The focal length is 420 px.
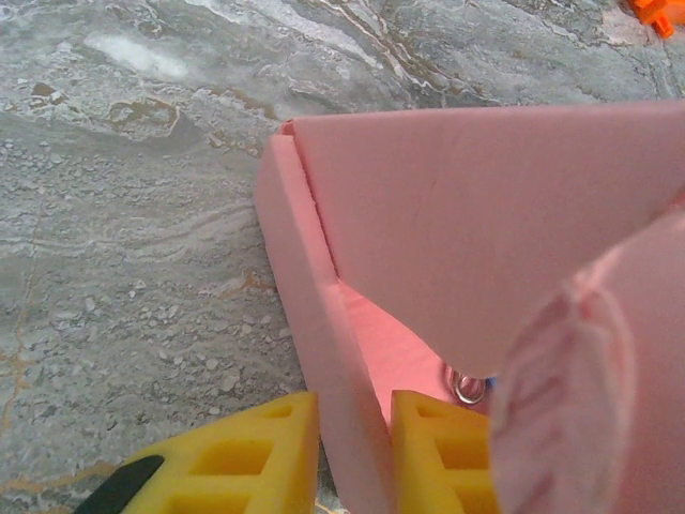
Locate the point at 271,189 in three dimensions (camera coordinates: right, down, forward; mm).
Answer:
(-22, -20, 121)

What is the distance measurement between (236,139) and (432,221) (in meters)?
0.10

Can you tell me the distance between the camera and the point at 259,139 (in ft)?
0.52

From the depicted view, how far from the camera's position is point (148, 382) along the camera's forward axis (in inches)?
4.65

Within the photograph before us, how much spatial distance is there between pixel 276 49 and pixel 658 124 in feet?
0.53

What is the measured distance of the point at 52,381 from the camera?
11.0cm

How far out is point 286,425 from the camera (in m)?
0.07

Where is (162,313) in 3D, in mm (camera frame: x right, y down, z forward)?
(-56, 17, 125)

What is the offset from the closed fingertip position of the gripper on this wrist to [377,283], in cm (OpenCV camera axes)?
(0.5, -2.9, 0.2)

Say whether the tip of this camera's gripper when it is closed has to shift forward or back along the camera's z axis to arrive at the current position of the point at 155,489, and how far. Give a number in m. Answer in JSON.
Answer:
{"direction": "back", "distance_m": 0.037}

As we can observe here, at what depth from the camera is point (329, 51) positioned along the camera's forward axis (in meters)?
0.18

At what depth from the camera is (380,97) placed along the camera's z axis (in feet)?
0.61

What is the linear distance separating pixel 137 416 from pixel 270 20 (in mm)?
160

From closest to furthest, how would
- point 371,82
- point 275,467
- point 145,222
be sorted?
point 275,467
point 145,222
point 371,82

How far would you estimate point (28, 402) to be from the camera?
0.11m

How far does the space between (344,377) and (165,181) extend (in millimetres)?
90

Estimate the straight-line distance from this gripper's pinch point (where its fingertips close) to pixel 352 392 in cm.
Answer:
0.5

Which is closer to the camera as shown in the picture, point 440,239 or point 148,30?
point 440,239

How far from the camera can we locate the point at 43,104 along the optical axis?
13.2 cm

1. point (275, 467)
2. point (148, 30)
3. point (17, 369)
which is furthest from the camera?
point (148, 30)

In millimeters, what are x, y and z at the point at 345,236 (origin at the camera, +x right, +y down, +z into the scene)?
(-1, -5, 103)

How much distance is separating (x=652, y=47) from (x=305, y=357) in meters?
0.35

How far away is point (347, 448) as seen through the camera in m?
0.11

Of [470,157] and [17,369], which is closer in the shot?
[470,157]

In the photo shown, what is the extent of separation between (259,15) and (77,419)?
164 mm

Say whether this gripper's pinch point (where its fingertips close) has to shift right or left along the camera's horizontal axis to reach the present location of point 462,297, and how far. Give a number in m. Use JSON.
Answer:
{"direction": "right", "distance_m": 0.019}
